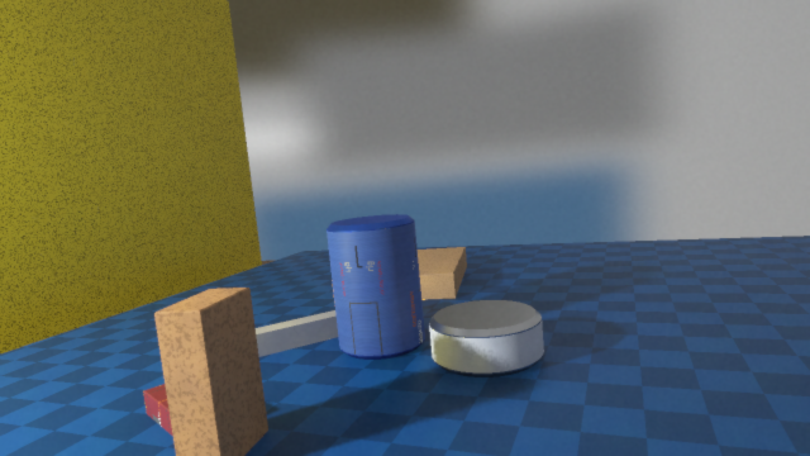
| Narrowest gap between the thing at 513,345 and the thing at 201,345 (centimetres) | 13.0 |
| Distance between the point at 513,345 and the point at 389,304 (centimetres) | 10.4 |
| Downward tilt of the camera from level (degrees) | 7 |
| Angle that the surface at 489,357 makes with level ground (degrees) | 90 |
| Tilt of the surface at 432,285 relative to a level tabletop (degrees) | 90 |
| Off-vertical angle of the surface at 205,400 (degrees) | 1 |
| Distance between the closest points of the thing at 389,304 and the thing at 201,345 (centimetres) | 11.6 |
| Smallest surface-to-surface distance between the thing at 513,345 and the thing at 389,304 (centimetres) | 1.7 |
